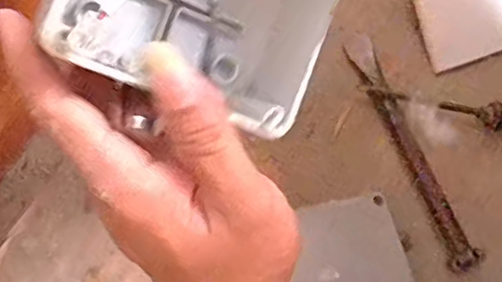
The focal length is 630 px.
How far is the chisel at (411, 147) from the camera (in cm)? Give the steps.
Edges: (356, 36), (469, 267)
True size ≈ 20.6 cm
Apparent size = √((469 − 356)² + (267 − 36)²) = 257 px
Distance = focal length × true size ÷ apparent size = 630 × 20.6 ÷ 257 = 50.5 cm
